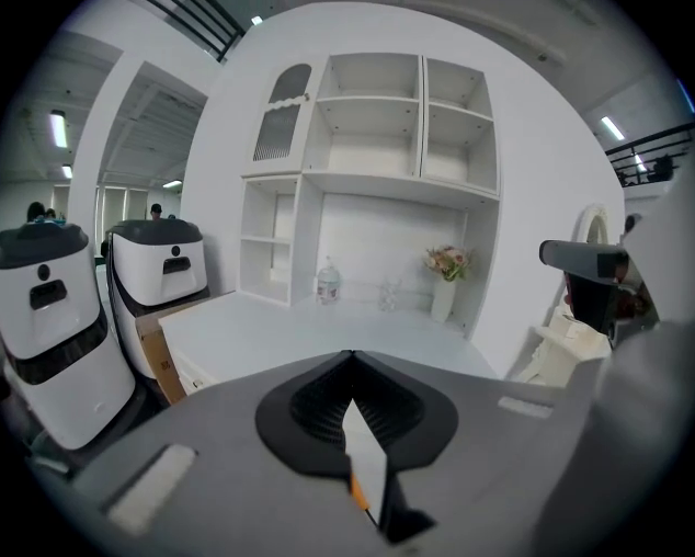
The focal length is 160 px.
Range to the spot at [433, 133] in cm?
51 cm
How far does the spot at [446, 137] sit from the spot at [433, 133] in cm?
6 cm
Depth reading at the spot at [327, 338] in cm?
47 cm
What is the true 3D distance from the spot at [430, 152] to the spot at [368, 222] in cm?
44 cm
